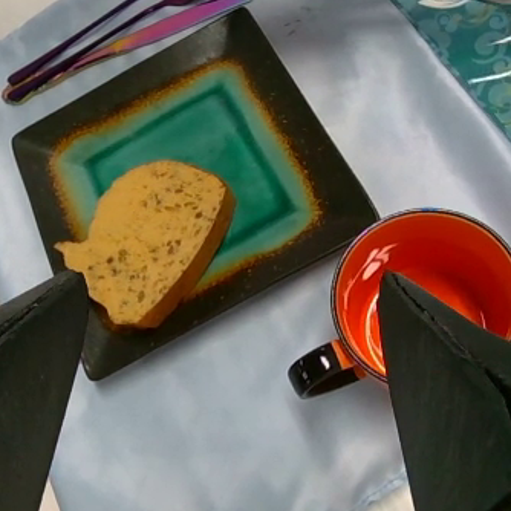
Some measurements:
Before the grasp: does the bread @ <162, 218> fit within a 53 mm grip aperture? No
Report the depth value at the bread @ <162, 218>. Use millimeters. Approx. 389 mm
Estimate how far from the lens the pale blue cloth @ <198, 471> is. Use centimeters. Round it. Approx. 36 cm
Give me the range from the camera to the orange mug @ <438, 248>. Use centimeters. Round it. Approx. 31 cm
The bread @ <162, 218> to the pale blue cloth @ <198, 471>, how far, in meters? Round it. Approx. 0.16 m
